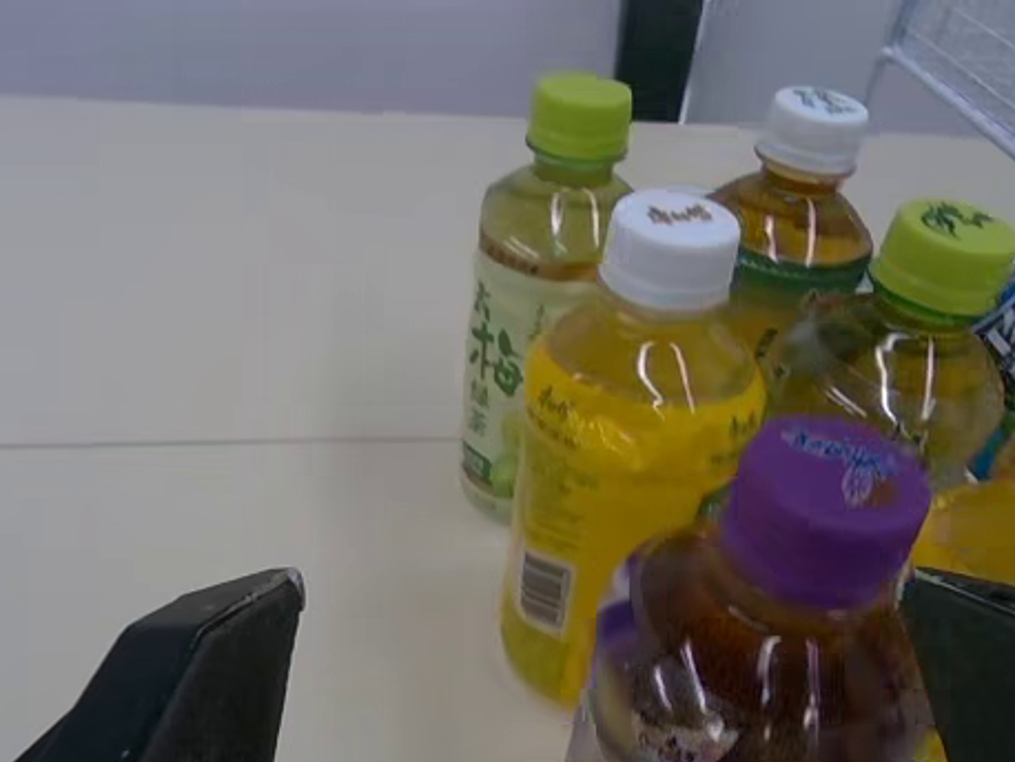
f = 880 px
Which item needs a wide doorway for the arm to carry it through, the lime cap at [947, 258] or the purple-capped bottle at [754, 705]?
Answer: The purple-capped bottle
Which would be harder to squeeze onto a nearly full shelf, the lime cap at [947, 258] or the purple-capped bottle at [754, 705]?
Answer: The purple-capped bottle
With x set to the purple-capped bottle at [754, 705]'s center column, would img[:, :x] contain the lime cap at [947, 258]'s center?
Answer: No
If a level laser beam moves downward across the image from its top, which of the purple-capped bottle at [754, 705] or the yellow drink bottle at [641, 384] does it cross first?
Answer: The yellow drink bottle
